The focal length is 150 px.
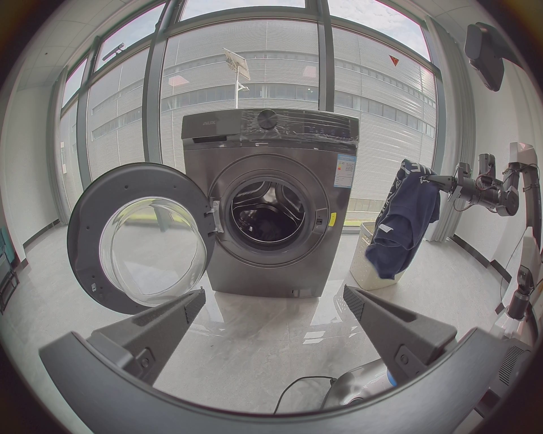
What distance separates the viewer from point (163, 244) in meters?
0.327

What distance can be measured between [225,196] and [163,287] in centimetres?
35.0

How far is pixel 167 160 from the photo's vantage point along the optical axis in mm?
1170

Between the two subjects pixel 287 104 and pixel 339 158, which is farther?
pixel 287 104

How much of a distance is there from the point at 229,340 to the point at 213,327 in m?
0.098

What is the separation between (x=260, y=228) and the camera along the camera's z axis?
2.152ft

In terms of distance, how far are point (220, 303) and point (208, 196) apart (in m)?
0.554

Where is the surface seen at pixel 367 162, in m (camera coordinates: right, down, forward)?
(0.862, -0.482, 1.130)

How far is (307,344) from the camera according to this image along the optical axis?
19.42 inches

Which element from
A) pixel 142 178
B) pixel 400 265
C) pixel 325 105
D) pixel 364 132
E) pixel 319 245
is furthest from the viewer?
pixel 364 132

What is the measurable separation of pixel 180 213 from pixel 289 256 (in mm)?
435

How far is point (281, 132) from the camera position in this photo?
39.8 centimetres

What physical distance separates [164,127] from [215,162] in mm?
1191

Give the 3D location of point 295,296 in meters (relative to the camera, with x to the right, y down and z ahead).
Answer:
(0.126, 0.419, 0.702)

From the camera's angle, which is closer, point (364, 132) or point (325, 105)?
point (325, 105)

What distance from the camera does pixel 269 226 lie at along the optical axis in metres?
0.682

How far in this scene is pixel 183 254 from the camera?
1.197 feet

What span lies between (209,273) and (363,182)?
1415mm

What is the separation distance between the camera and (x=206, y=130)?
1.315ft

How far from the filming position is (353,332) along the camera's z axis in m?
0.517

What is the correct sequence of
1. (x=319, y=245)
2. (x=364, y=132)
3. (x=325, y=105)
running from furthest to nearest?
(x=364, y=132) → (x=325, y=105) → (x=319, y=245)

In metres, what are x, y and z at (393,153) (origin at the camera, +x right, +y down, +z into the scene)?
(1.157, -0.595, 1.075)

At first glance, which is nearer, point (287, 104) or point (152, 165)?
point (152, 165)
